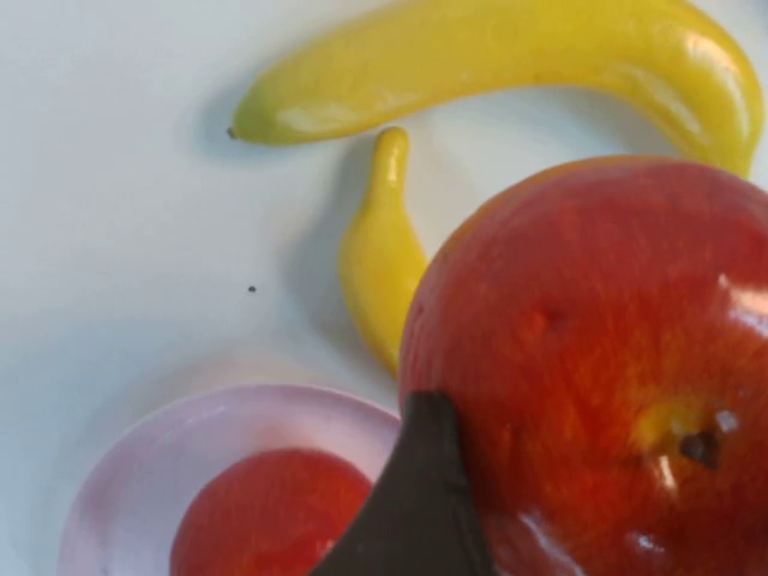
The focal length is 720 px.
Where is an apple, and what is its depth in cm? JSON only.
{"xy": [588, 321], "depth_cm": 9.2}
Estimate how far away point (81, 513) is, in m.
0.293
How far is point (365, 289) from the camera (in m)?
0.255
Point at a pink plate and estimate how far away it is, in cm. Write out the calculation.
Pixel: (132, 503)
Endpoints: (61, 539), (361, 402)
Size in the image = √((361 - 61)² + (539 - 402)²) = 330 px
Physical size ≈ 13.6 cm
Distance from the camera = focal length × physical size / size in the image = 720 × 13.6 / 330 = 29.7 cm
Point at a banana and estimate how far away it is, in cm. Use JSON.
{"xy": [409, 57], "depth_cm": 23.7}
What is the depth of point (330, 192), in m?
0.279
